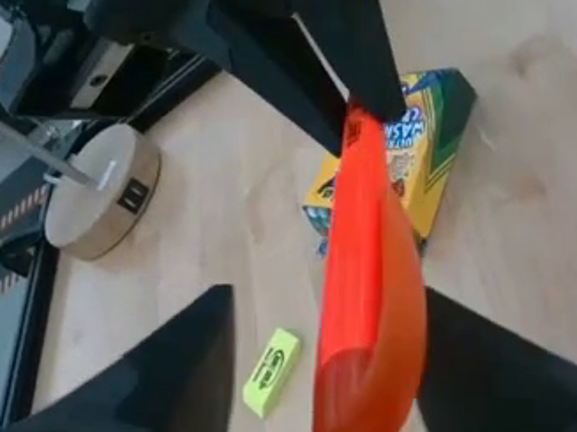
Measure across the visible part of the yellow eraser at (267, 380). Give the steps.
Real size ≈ 4.7 cm
Edge pixels: (252, 407), (293, 335)
Apparent size = √((293 - 252)² + (407 - 335)²) = 83 px
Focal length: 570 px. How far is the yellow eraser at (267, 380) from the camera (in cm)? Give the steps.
Distance = focal length × real size / apparent size = 570 × 4.7 / 83 = 32.3 cm
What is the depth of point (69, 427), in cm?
5.7
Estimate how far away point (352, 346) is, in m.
0.08
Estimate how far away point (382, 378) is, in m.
0.08
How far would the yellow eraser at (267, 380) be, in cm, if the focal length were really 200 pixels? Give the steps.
Distance = focal length × real size / apparent size = 200 × 4.7 / 83 = 11.3 cm
